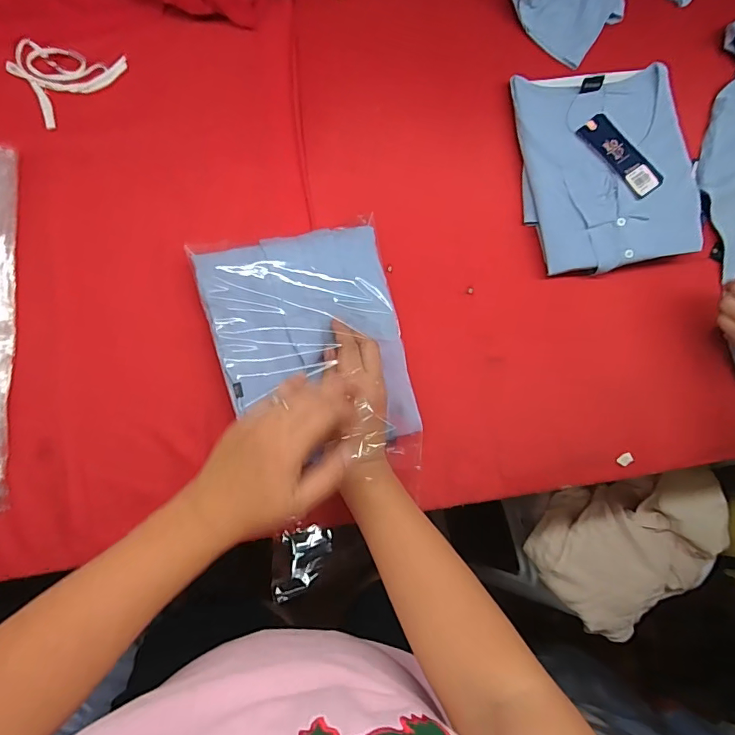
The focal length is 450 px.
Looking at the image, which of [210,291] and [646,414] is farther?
[646,414]

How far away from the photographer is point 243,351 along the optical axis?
1.601 ft

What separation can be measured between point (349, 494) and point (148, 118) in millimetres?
504

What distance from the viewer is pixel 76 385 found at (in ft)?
1.628

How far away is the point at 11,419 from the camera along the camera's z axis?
0.476m

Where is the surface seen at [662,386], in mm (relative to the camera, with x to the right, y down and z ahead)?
(378, 25, 582)

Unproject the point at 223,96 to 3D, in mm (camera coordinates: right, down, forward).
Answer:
(-180, -340, 570)

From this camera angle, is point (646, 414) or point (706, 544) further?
point (706, 544)

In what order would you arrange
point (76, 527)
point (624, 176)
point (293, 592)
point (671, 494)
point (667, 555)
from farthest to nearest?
1. point (671, 494)
2. point (667, 555)
3. point (624, 176)
4. point (76, 527)
5. point (293, 592)

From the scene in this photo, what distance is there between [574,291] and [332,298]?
12.32 inches

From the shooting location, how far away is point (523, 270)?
578 mm

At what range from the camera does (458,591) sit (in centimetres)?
37.5

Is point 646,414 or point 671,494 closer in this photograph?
point 646,414

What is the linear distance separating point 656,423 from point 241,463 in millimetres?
518

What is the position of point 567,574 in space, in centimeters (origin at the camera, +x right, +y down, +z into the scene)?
(32.3, 33.4, 73.5)

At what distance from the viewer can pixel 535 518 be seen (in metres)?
0.785

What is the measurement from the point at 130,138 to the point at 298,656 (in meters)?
0.585

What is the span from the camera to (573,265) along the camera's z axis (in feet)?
1.865

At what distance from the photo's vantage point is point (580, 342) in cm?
57.3

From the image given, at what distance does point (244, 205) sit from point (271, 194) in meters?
0.035

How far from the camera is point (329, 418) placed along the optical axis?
1.220 ft

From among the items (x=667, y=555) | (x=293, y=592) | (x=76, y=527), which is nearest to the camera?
(x=293, y=592)

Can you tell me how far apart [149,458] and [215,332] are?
0.162 m
